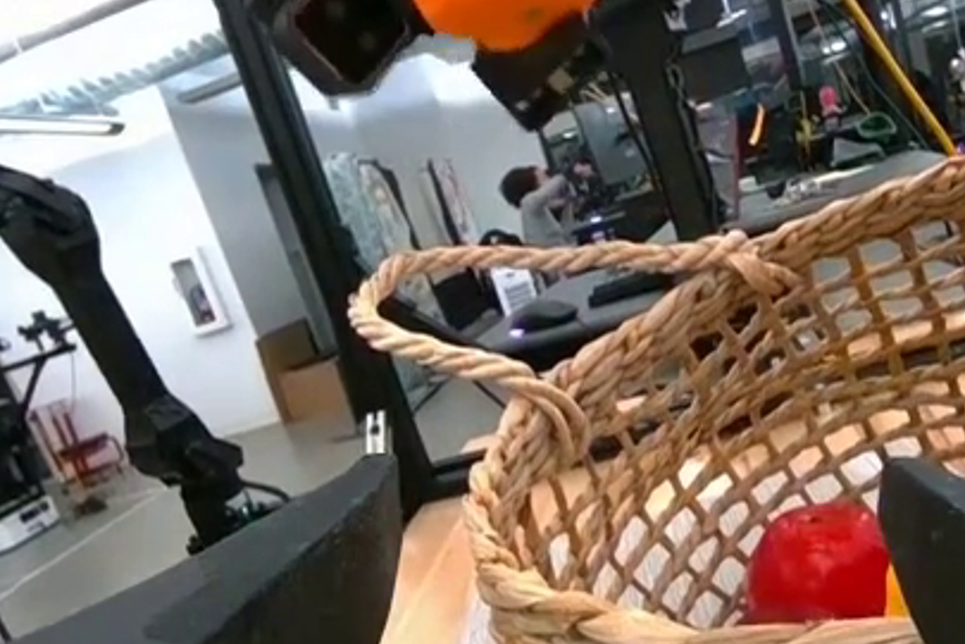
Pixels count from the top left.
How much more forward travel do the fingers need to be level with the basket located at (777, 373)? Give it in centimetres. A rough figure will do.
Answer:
24 centimetres more.
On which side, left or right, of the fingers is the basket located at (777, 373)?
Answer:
Easy: right.
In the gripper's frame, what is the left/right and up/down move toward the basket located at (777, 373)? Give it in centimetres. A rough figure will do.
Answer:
You'd move 8 centimetres right and 8 centimetres down.
